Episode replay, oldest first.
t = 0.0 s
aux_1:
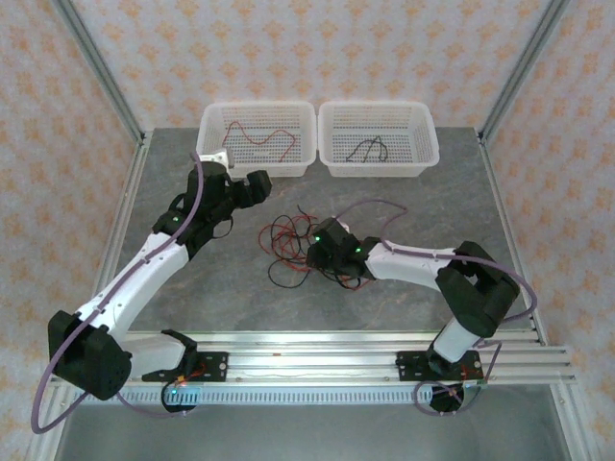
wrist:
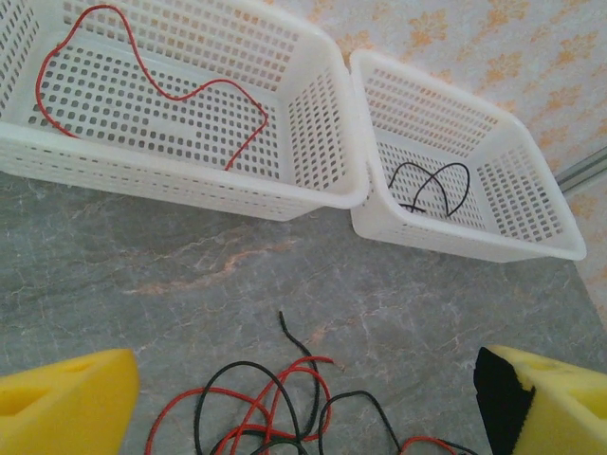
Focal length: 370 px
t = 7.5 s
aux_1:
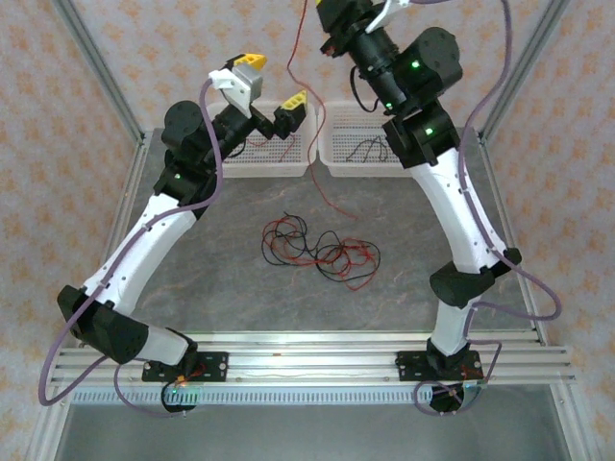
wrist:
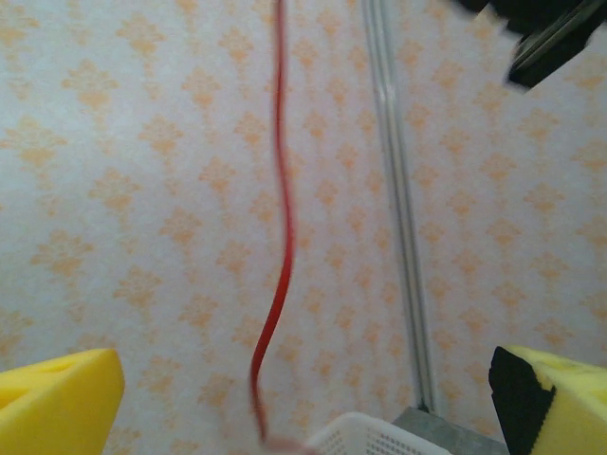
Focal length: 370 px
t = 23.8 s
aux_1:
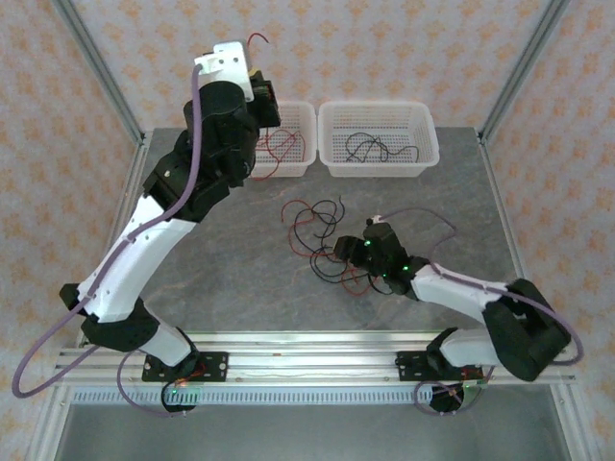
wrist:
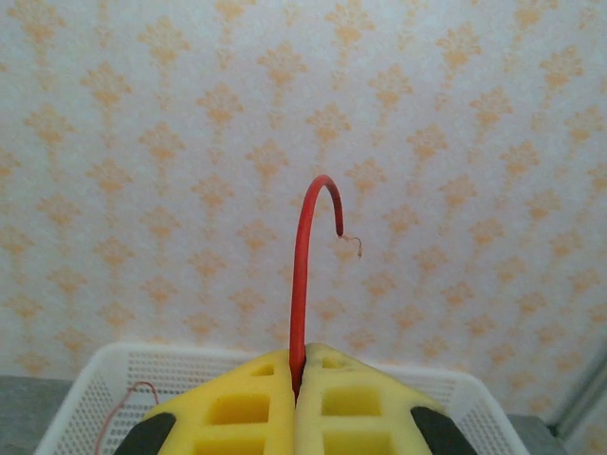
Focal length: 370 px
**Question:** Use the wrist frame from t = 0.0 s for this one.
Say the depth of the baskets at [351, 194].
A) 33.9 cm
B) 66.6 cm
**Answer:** A)

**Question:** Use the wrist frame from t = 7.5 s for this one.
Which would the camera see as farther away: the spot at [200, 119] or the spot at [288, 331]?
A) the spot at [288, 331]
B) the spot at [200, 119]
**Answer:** A)

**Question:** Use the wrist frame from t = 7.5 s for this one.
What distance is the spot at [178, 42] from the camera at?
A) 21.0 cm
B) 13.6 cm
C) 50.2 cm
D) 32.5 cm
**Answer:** C)

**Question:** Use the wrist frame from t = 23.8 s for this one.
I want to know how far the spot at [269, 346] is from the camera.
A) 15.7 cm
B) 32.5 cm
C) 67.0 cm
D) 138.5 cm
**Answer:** C)

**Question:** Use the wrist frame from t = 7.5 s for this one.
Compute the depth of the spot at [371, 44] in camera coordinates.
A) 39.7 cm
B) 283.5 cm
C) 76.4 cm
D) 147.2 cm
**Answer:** C)

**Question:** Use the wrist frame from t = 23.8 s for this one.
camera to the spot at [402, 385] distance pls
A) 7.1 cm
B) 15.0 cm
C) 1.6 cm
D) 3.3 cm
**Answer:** A)

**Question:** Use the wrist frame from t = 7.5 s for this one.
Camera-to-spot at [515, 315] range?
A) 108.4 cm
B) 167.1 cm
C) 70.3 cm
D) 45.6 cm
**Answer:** C)

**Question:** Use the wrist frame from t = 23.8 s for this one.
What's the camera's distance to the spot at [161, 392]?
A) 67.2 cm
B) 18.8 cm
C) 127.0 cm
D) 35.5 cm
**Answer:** A)

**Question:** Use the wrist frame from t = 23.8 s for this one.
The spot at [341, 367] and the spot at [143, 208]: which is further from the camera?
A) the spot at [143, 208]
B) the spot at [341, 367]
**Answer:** A)

